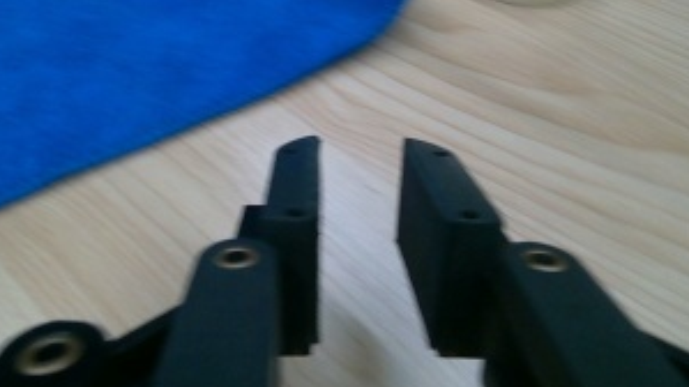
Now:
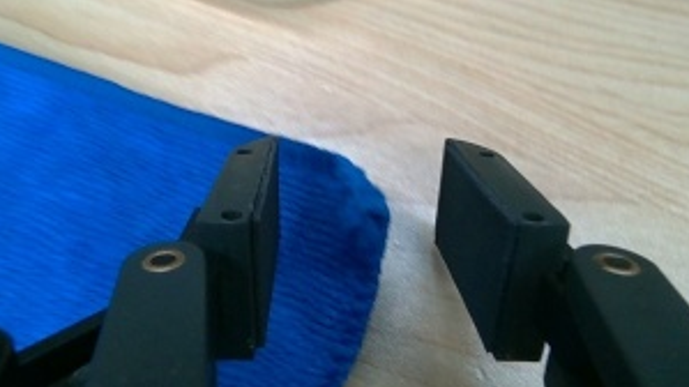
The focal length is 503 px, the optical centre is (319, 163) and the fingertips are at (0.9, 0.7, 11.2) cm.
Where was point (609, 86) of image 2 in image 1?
out of view
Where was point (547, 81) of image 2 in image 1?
out of view
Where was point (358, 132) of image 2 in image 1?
[570, 93]
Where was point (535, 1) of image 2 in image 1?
out of view
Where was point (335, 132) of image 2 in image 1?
[552, 89]
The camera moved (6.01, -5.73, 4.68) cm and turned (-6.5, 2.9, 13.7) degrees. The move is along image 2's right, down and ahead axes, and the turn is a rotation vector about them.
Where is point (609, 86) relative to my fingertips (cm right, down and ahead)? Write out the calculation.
Match in image 1: out of view, so can't triangulate
Estimated depth: about 13.4 cm
Right of the camera = (x - centre x) * depth / focal length = (609 - 319) * 13.4 / 503 = 7.7 cm
Down from the camera = (y - centre y) * depth / focal length = (86 - 163) * 13.4 / 503 = -2.1 cm
From the fingertips = (right, down, depth) - fingertips = (7.7, -2.1, 13.4) - (0.9, 0.7, 11.2) = (6.8, -2.8, 2.2) cm
Between the fingers? no
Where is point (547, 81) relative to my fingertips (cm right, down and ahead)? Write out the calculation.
Match in image 1: out of view, so can't triangulate
Estimated depth: about 13.6 cm
Right of the camera = (x - centre x) * depth / focal length = (547 - 319) * 13.6 / 503 = 6.2 cm
Down from the camera = (y - centre y) * depth / focal length = (81 - 163) * 13.6 / 503 = -2.2 cm
From the fingertips = (right, down, depth) - fingertips = (6.2, -2.2, 13.6) - (0.9, 0.7, 11.2) = (5.3, -2.9, 2.4) cm
Between the fingers? no
